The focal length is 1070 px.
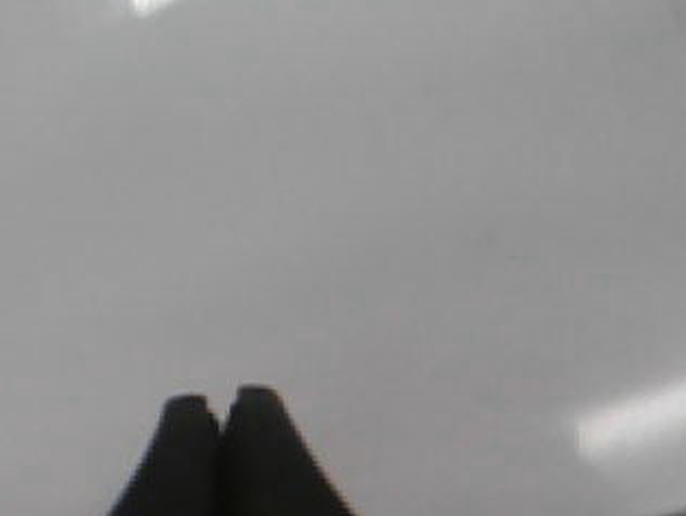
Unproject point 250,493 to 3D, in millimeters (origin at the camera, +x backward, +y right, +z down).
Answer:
(-93, -8, 20)

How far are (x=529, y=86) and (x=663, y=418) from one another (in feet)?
0.258

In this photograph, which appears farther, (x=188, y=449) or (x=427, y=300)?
(x=427, y=300)

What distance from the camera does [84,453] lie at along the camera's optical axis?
0.264 m

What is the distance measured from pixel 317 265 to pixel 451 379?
41mm

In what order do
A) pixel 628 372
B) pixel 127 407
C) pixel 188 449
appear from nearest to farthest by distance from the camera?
pixel 188 449 → pixel 628 372 → pixel 127 407

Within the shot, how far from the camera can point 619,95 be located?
25.0 centimetres

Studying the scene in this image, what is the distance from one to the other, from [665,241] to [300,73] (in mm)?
93

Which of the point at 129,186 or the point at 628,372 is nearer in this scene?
the point at 628,372

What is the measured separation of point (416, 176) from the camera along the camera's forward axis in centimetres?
25.6

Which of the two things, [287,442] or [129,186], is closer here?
[287,442]

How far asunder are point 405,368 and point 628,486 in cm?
5.2

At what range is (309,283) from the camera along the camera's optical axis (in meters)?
0.258

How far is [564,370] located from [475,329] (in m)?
0.021

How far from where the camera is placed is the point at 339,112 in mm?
261

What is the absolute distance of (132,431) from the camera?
0.262 meters

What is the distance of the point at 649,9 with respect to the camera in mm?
251

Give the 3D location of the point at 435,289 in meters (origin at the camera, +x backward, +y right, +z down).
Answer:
(-0.253, 0.021, 0.007)

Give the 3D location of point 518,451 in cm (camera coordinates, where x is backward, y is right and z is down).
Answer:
(-24.5, 3.8, 4.2)

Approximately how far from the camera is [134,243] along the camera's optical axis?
0.267 meters

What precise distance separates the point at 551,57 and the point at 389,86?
0.038m

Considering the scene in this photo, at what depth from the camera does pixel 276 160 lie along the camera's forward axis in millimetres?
263

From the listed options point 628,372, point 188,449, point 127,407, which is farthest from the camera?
point 127,407
